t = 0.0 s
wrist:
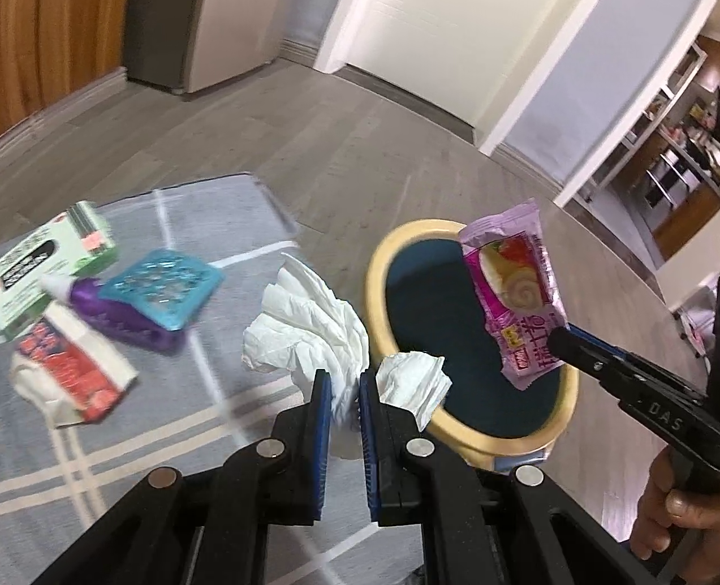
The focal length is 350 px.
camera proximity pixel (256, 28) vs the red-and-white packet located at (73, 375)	The red-and-white packet located at (73, 375).
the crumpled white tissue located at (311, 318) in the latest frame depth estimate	14 cm.
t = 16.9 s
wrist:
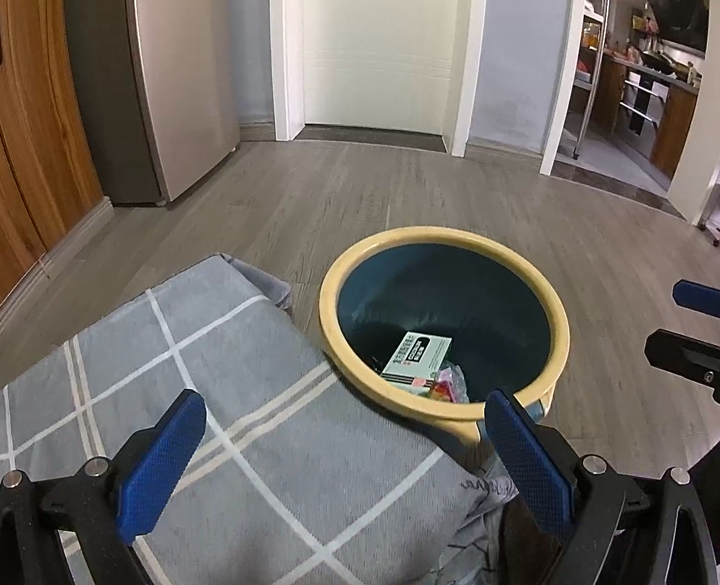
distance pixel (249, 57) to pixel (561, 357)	148 cm.
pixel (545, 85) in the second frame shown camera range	109 cm.
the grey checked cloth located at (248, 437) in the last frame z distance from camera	26 cm.
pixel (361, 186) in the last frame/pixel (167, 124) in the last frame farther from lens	Pixel (361, 186) in the last frame.
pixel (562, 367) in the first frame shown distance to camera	34 cm.
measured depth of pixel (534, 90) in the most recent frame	112 cm.
